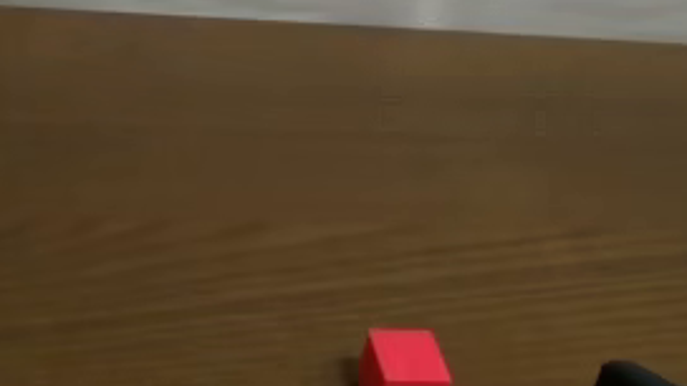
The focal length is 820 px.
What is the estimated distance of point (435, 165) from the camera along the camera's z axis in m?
0.511

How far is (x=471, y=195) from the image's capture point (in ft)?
1.610

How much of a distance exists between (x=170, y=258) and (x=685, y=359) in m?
0.235

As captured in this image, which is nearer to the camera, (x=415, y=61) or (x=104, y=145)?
(x=104, y=145)

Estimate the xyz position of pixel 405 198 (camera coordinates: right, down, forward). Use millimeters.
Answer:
(32, 2, 474)

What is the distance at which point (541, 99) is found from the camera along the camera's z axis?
0.616 m

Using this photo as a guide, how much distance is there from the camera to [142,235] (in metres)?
0.397

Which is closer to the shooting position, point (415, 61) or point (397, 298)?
point (397, 298)

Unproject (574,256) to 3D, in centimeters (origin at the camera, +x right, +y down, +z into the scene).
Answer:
(11.5, 3.1, 46.0)

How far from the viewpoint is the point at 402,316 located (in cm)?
39.1

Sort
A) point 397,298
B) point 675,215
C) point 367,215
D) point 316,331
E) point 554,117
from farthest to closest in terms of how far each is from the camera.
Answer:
point 554,117 → point 675,215 → point 367,215 → point 397,298 → point 316,331

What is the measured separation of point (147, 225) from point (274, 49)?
0.243m

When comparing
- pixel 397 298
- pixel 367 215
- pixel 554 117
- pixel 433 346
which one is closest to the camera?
pixel 433 346

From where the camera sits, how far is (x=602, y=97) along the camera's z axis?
639 millimetres

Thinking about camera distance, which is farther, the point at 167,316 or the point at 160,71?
the point at 160,71

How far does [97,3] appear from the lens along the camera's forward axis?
24.10 inches

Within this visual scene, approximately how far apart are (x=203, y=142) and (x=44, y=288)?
156 mm

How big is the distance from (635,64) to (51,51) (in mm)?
461

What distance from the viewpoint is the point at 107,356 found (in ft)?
1.081

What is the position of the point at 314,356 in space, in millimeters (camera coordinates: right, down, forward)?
(-14, 68, 357)

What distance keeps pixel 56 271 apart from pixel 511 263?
227 millimetres

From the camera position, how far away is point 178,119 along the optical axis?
49.9 cm

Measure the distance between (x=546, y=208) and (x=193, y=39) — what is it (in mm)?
276
